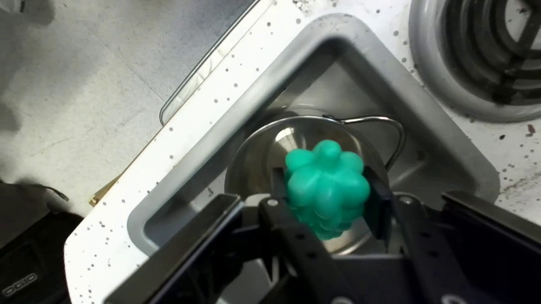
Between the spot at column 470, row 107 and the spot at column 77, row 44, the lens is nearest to the spot at column 470, row 107.
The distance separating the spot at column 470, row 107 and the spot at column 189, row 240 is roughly 19.5 cm.
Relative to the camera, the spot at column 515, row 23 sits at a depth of 18.6 cm.
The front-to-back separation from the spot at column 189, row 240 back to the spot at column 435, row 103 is 10.8 cm.
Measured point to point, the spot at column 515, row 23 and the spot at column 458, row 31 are 3.3 cm apart.
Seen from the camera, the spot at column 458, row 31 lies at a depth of 18.8 cm.
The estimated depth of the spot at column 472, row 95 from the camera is 19.8 cm.
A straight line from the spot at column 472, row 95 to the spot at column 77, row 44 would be 86.4 cm long.
